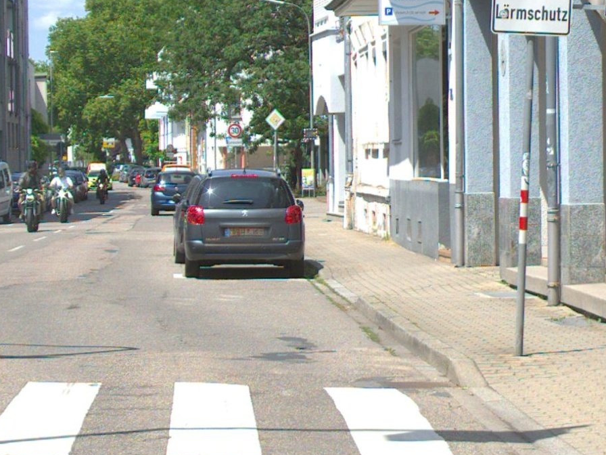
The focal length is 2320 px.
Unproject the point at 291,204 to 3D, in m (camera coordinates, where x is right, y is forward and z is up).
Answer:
(-0.16, 31.81, 0.31)

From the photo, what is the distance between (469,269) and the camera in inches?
1206

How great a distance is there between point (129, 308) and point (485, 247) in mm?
7344

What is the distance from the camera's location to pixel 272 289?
29.0 m

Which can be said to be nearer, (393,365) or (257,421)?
(257,421)

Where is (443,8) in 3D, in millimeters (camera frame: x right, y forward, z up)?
(1901, 31390, 2945)

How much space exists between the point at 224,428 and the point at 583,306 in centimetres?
994

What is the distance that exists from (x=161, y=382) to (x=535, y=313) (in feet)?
23.6

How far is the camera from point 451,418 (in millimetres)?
14486

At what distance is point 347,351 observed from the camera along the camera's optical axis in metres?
19.8

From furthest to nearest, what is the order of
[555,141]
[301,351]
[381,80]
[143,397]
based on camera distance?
[381,80] → [555,141] → [301,351] → [143,397]

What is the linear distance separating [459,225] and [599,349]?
15011mm

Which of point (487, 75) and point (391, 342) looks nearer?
point (391, 342)

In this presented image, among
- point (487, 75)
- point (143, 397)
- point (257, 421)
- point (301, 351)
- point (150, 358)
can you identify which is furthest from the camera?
point (487, 75)

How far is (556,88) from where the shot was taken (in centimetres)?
2674

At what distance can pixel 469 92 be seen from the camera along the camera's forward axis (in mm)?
31548

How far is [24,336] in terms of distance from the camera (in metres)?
20.2

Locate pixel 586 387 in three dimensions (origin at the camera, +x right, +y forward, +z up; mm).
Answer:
(1937, 15826, -1087)

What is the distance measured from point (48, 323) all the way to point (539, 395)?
778 centimetres

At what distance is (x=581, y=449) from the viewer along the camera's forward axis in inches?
508

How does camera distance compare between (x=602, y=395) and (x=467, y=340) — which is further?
(x=467, y=340)

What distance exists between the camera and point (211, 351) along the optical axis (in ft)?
63.6

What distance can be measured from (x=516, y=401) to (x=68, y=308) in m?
9.99
